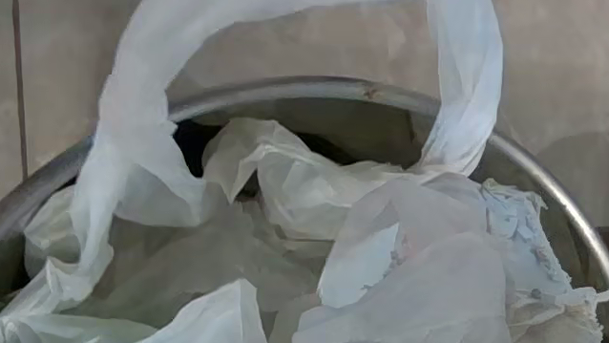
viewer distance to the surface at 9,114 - 42.8 centimeters
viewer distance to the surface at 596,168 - 52.8 centimeters
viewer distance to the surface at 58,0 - 44.1 centimeters
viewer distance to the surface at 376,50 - 48.7 centimeters
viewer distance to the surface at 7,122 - 42.7 centimeters
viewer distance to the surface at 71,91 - 43.6 centimeters
